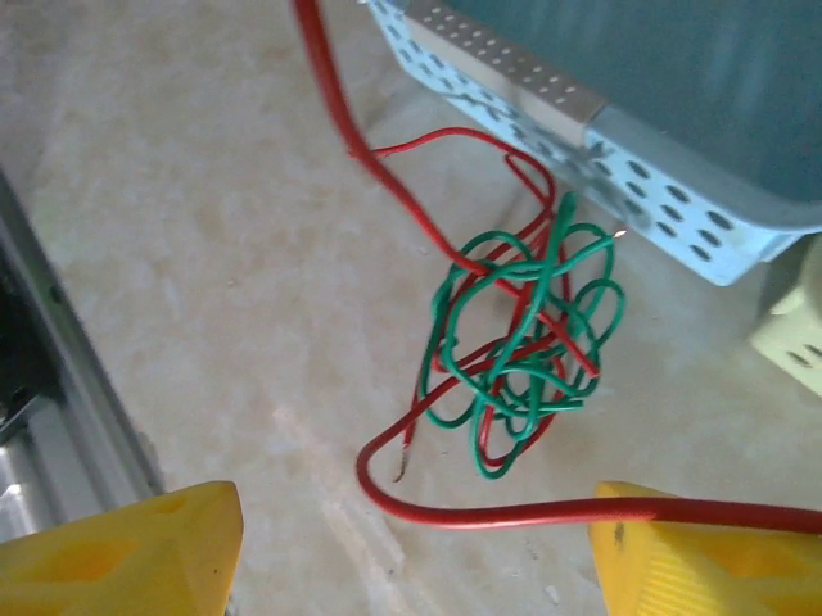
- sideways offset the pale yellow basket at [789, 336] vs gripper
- 11.9 cm right.
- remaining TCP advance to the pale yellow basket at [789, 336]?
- 6.9 cm.
